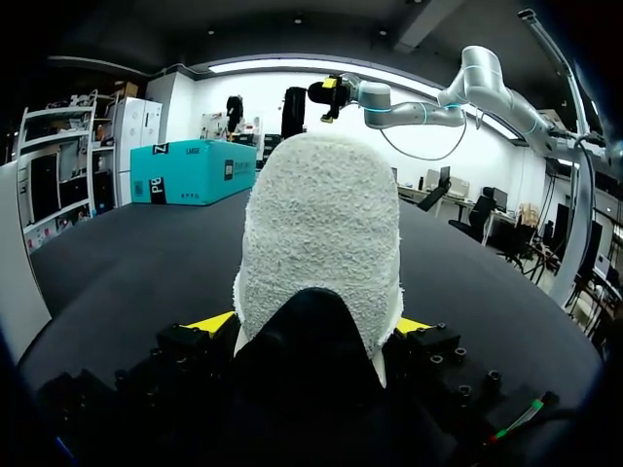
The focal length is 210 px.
**Question:** Tell me if the spot at pixel (348, 197) is farther away than the spot at pixel (239, 106). Return a boolean.
**Answer:** false

**Question:** What's the length of the vector from the spot at pixel (348, 197) to the spot at pixel (230, 79), in feet?
**Answer:** around 13.5 ft

**Question:** Pick the nearer of the spot at pixel (450, 194) and the spot at pixel (310, 176).
**Answer:** the spot at pixel (310, 176)

**Question:** How far away from the viewer does the spot at pixel (162, 103) sit, in feet?
**Answer:** around 7.2 ft

**Question:** How far is the spot at pixel (230, 79) from where the picture was taken, in feet?
**Answer:** around 8.8 ft

**Question:** So how far away from us is the spot at pixel (371, 78) in this picture, in feet?
**Answer:** around 8.1 ft

